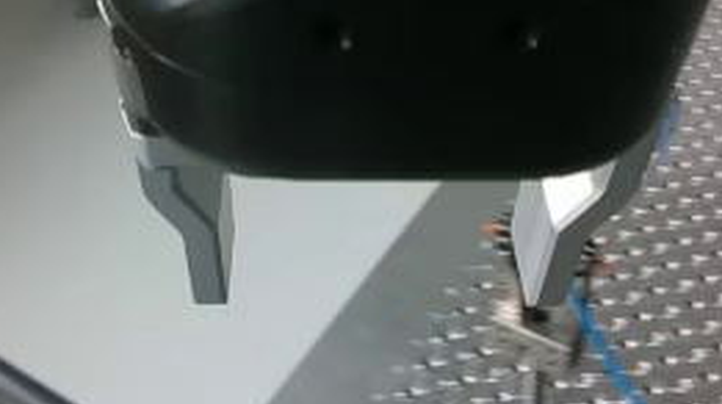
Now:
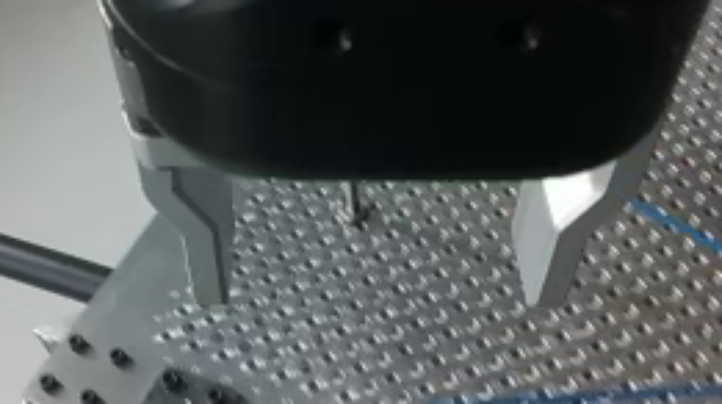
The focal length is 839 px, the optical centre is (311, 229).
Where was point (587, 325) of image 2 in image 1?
out of view
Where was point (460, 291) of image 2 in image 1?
out of view
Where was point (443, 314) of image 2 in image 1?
out of view
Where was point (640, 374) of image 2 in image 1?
out of view
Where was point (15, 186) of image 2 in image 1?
[128, 233]
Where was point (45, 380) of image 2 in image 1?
out of view
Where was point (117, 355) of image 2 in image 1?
out of view
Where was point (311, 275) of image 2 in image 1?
out of view
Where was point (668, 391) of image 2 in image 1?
out of view
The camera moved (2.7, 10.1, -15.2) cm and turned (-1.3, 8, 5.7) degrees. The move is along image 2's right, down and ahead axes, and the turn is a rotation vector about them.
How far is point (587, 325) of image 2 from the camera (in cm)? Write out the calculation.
In image 1: out of view, so can't triangulate
Estimated depth ~ 48.7 cm
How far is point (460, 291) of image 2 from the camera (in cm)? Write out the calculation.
In image 1: out of view, so can't triangulate
Estimated depth ~ 51.2 cm
